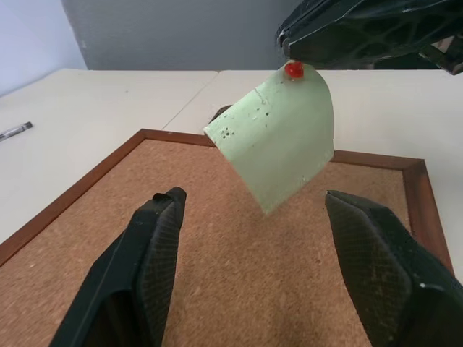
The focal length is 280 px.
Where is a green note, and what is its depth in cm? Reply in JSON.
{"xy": [278, 141], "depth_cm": 12.0}
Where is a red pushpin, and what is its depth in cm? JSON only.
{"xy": [293, 70], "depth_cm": 11.4}
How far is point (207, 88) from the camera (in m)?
0.46
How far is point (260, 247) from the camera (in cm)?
18.6
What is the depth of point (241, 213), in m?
0.21
